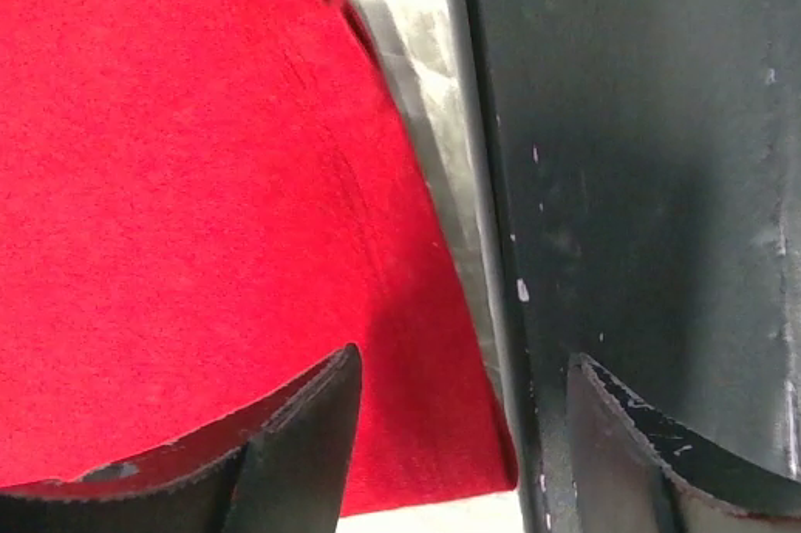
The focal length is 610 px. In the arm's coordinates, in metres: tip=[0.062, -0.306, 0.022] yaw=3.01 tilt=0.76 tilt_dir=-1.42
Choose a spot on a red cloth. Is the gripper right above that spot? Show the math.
Red cloth: at (215, 220)
Going straight down, the gripper lands at: (473, 356)
Gap right in the picture ≈ -0.073 m
Gap up in the picture ≈ 0.035 m
Picture right, in the arm's axes = (cos(yaw), sin(yaw)) = (cos(3.01), sin(3.01)) = (-0.991, 0.131)
Picture up, in the arm's axes = (-sin(yaw), cos(yaw)) = (-0.131, -0.991)
Move = gap right × picture right + gap up × picture up = -0.073 × (-0.991, 0.131) + 0.035 × (-0.131, -0.991) = (0.068, -0.044) m
Target = tip + move = (0.062, -0.306) + (0.068, -0.044) = (0.130, -0.350) m
Length of the move = √(0.068² + (-0.044)²) = 0.081 m
Lined up (within 0.02 m)? 0.081 ≥ 0.02, so no
